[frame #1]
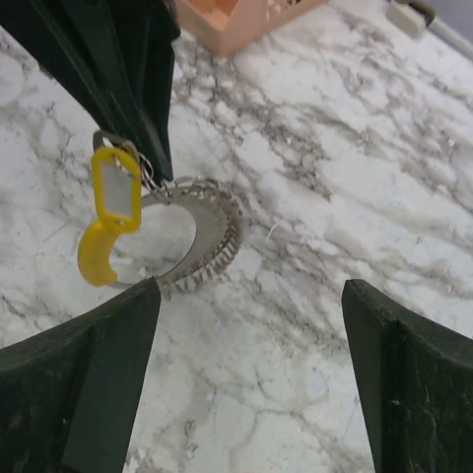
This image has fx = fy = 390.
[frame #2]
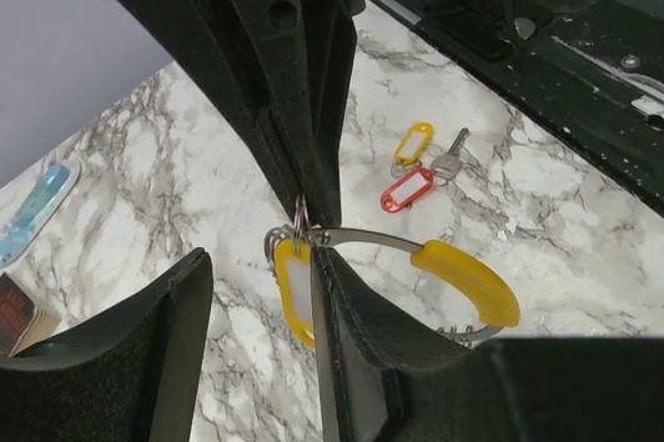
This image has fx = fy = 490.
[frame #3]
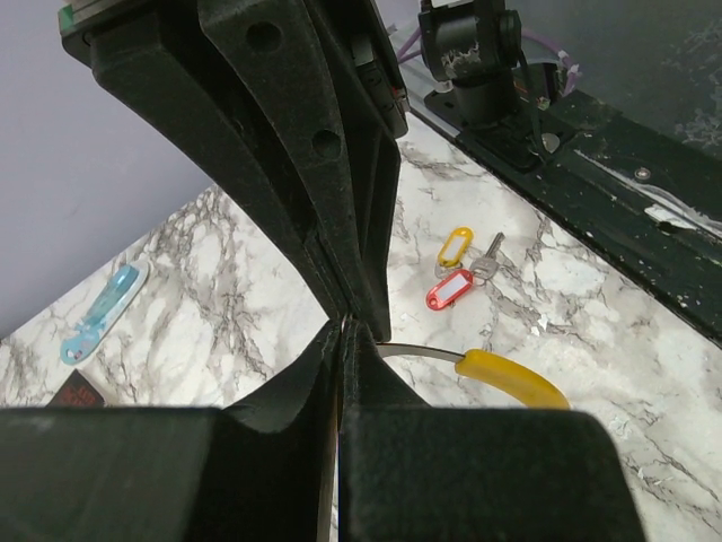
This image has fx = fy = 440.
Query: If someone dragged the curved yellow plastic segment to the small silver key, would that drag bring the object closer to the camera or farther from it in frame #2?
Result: Farther.
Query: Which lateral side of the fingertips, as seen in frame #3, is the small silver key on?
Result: Right.
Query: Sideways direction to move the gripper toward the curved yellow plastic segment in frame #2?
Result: Right.
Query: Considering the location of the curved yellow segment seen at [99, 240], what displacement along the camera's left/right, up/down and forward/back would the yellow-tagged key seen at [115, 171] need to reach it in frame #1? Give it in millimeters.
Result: Left by 18 mm, down by 31 mm and forward by 25 mm.
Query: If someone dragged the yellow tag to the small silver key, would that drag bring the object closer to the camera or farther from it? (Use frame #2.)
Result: Farther.
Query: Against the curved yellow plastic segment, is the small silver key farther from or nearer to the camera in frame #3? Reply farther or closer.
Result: Farther.
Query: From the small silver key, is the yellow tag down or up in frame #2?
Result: Down.
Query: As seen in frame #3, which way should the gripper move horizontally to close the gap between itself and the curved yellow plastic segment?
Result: Right.
